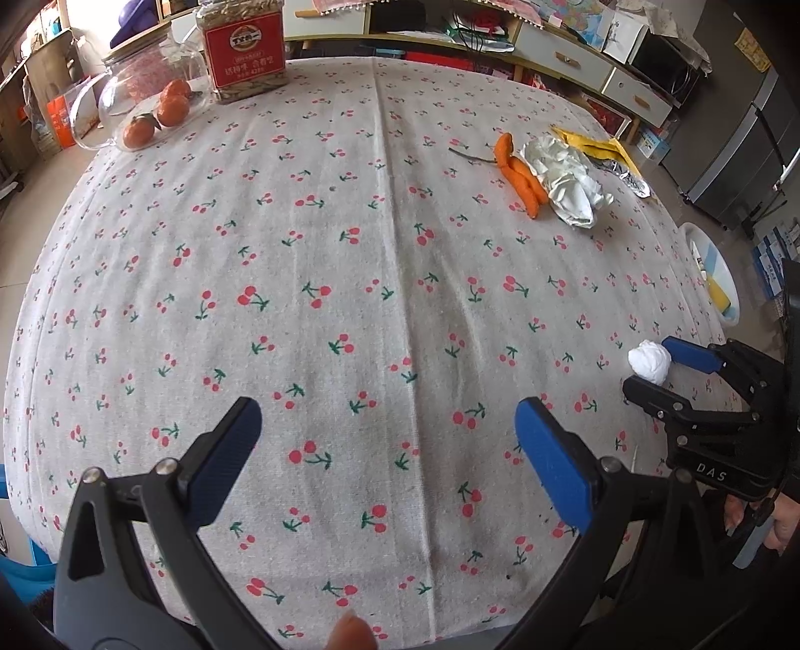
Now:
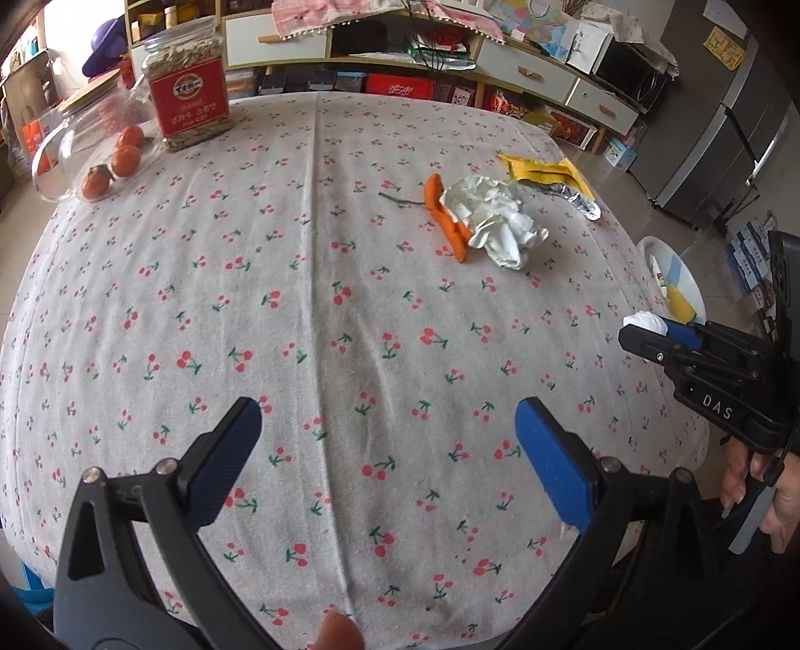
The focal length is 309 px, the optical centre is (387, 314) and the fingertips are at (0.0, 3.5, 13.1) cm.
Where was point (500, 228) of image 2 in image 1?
[573, 187]
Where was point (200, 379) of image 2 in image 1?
[267, 316]
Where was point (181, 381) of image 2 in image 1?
[243, 318]
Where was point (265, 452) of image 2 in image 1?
[345, 397]
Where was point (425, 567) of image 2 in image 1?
[510, 527]
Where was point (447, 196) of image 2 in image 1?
[526, 151]
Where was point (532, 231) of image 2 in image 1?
[600, 193]
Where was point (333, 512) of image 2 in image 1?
[422, 465]
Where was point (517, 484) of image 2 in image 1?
[594, 438]
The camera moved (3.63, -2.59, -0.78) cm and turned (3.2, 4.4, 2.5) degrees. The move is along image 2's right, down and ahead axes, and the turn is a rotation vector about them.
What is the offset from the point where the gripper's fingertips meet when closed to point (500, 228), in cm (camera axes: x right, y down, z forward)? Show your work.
In image 1: (573, 187)
Lens distortion: too large to triangulate
Estimated depth ~ 20.0 cm
Right of the camera ~ 8.0 cm
Down from the camera ~ -6.0 cm
Offset = (right, down, depth) - fingertips = (8.0, -6.0, 20.0) - (0.0, 3.5, 13.1) = (8.0, -9.5, 6.9) cm
Between the fingers? no
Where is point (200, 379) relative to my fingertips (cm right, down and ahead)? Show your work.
In image 1: (267, 316)
Lens distortion: too large to triangulate
Estimated depth ~ 15.4 cm
Right of the camera ~ -11.0 cm
Down from the camera ~ 3.8 cm
Offset = (right, down, depth) - fingertips = (-11.0, 3.8, 15.4) - (0.0, 3.5, 13.1) = (-11.0, 0.3, 2.3) cm
Between the fingers? no
